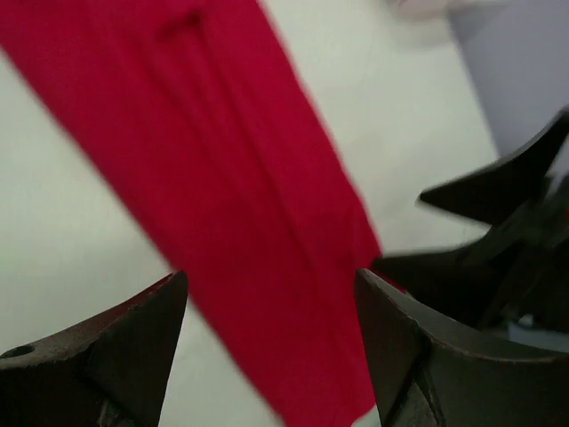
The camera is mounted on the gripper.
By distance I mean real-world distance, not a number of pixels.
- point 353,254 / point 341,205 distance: 0.058 m.
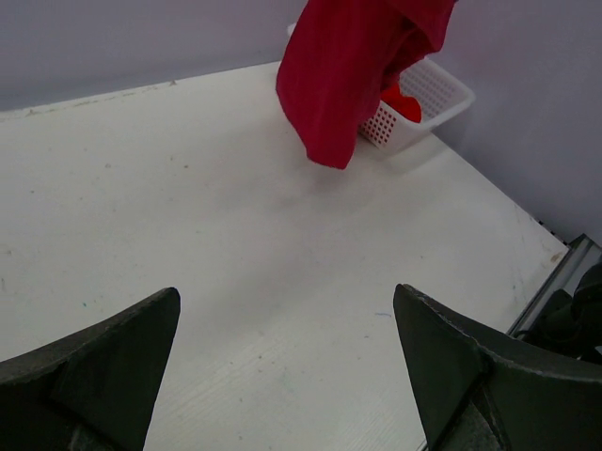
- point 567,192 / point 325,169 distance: 0.495 m.
